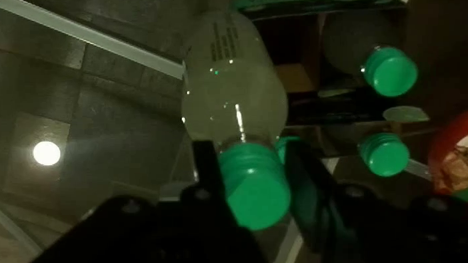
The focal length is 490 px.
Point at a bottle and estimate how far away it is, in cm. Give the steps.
Position in the image: (233, 94)
Opposite edges: (183, 121), (285, 118)
Span in the image = √((285 − 183)² + (121 − 118)²) = 102 px
Actual span ≈ 4.6 cm
Distance = focal length × actual span ÷ span in the image = 490 × 4.6 ÷ 102 = 22.1 cm
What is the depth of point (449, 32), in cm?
46.0
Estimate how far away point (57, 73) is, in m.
0.497
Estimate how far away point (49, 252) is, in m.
0.104
